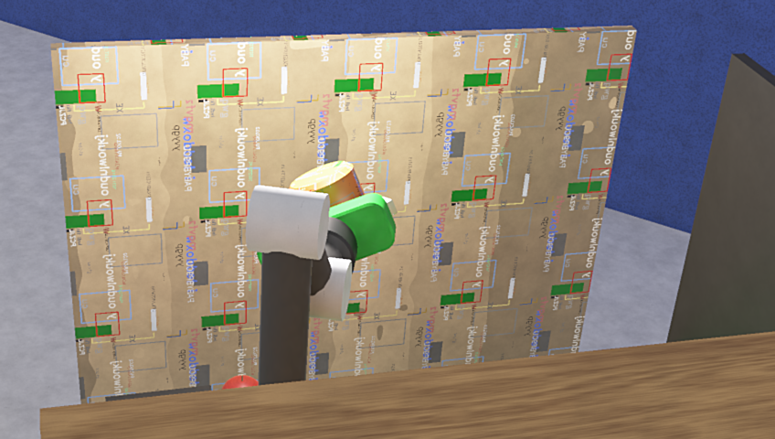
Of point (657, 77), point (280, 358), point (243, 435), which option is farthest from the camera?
point (657, 77)

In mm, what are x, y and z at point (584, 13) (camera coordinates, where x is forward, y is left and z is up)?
(3616, -614, 643)

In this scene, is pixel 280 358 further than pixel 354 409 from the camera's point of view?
Yes

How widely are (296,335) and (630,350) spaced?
367 millimetres

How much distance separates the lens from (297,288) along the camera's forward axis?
1.093m

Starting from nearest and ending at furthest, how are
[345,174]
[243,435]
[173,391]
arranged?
[243,435], [345,174], [173,391]

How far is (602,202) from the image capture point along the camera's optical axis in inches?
82.03

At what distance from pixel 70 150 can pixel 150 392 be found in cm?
42.0

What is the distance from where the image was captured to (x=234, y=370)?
2.068m

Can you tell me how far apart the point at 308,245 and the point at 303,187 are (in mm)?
308

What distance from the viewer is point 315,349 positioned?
2.089 metres

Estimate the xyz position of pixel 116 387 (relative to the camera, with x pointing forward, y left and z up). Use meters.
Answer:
(2.022, 0.473, -0.293)

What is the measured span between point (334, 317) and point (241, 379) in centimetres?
49.8

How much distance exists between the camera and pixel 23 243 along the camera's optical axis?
343.4 centimetres

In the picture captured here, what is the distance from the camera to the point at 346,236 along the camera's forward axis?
1.246 metres

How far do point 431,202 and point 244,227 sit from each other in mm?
324

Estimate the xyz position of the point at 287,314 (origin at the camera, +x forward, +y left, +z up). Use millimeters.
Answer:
(1101, 95, -90)

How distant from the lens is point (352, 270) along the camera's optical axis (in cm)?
124.4

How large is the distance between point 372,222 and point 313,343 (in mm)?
842

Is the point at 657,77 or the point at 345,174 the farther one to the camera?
the point at 657,77

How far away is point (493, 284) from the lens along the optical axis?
6.943ft

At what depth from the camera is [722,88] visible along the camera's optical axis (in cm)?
349.3
